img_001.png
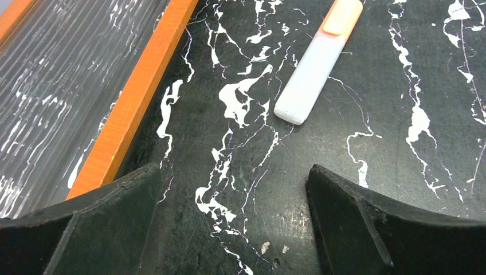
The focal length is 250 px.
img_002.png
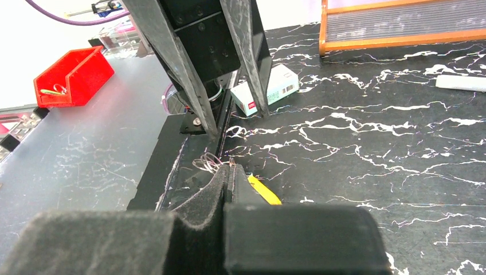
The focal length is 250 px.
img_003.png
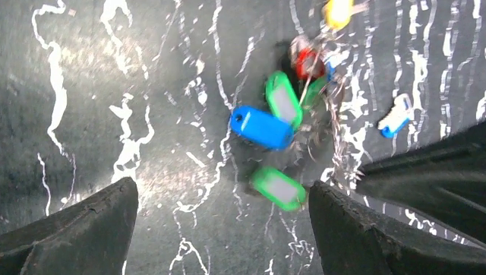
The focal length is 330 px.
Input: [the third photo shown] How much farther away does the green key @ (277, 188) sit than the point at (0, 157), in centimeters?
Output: 7.9
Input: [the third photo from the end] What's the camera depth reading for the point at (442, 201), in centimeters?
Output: 14.1
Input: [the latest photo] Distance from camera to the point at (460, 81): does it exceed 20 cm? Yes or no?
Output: Yes
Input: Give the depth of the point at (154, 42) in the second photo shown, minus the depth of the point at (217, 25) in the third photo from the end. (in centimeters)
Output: -6.4
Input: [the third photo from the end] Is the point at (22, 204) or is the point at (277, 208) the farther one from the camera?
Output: point at (22, 204)
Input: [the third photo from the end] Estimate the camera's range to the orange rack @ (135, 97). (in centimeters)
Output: 17.3
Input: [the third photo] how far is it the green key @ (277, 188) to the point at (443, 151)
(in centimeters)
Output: 12.3
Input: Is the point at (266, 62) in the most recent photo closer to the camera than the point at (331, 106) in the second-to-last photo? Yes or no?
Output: Yes
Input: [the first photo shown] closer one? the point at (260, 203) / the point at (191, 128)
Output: point at (260, 203)
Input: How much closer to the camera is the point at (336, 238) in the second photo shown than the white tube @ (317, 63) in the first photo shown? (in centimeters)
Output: 14.7
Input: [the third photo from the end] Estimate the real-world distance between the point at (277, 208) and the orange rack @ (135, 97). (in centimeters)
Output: 12.2
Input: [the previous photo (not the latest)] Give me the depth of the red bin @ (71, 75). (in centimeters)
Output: 58.2
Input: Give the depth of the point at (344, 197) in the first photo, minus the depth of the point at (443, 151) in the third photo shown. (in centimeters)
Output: -5.3
